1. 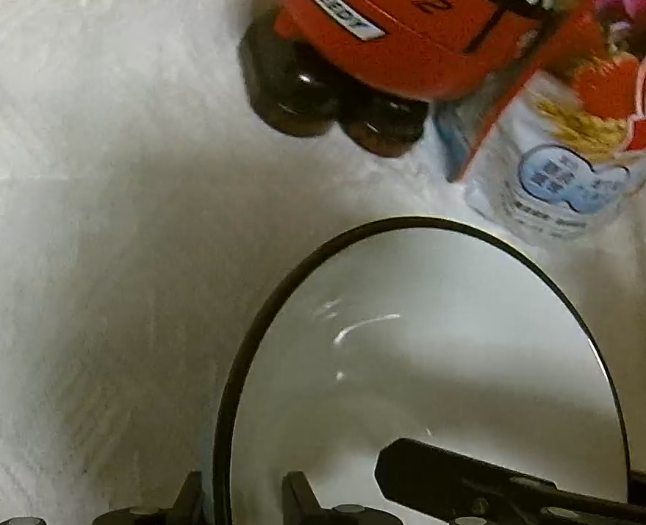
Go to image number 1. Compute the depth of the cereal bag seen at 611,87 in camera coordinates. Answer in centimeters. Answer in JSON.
{"result_cm": 17.8}
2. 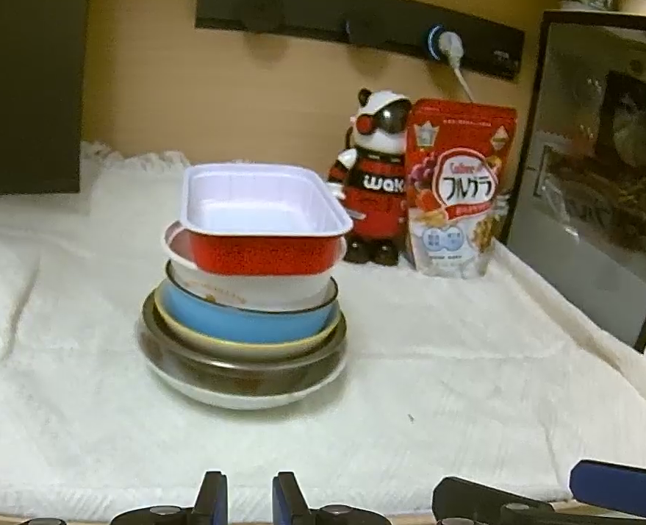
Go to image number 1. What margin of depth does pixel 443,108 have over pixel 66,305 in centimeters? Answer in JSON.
{"result_cm": 10.5}
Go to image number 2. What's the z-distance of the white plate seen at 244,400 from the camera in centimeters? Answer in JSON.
{"result_cm": 39.8}
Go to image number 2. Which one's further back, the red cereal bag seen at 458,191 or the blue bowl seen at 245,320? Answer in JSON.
{"result": "red cereal bag"}
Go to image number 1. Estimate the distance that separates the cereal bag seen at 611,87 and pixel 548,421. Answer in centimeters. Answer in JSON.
{"result_cm": 12.4}
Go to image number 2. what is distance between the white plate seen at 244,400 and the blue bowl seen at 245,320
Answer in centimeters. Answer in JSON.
{"result_cm": 6.2}
